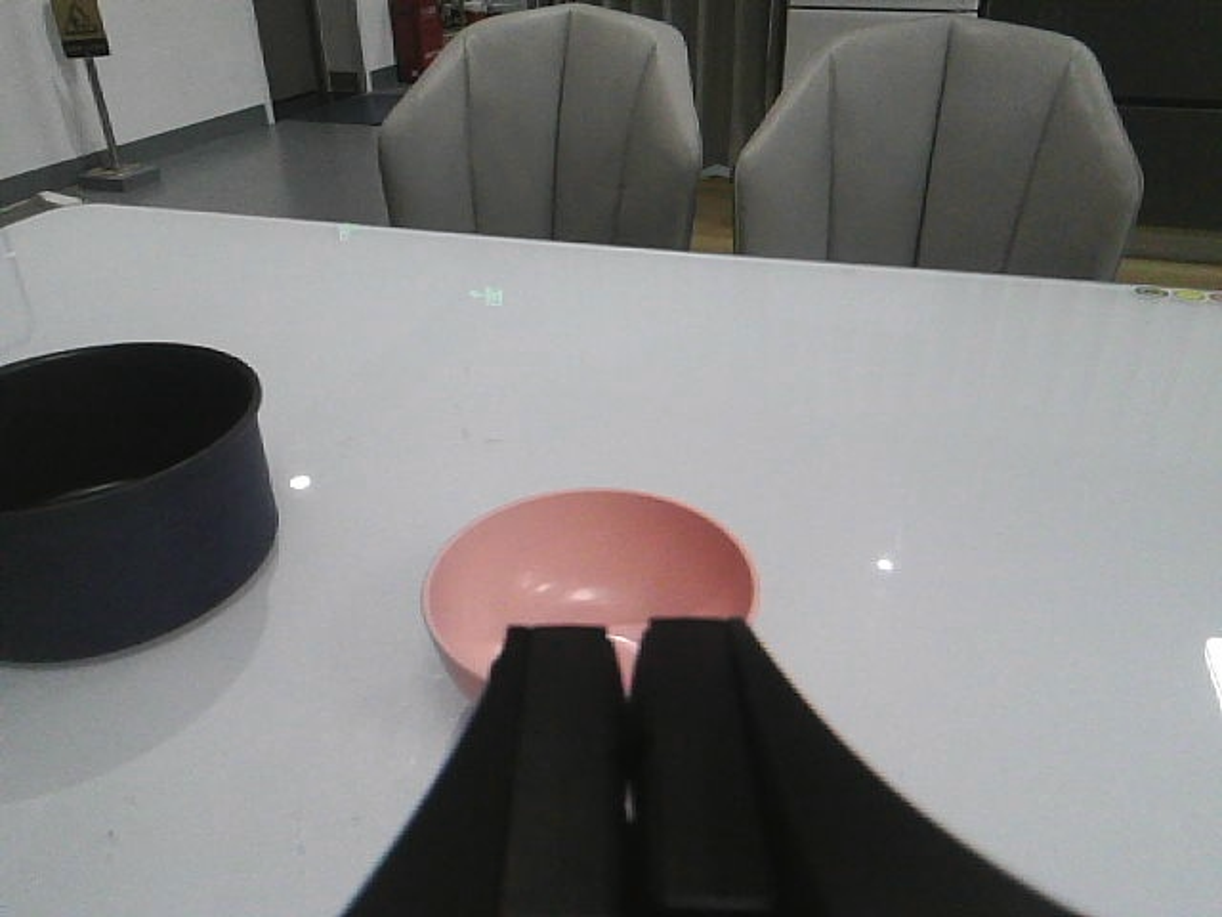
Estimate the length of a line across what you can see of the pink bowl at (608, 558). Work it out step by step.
Real span ≈ 13.5 cm
Opposite edges: (422, 602), (755, 573)
Span in the image = √((755 − 422)² + (602 − 573)²) = 334 px
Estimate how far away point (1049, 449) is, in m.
0.58
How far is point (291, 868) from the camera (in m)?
0.33
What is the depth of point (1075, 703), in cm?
39.8
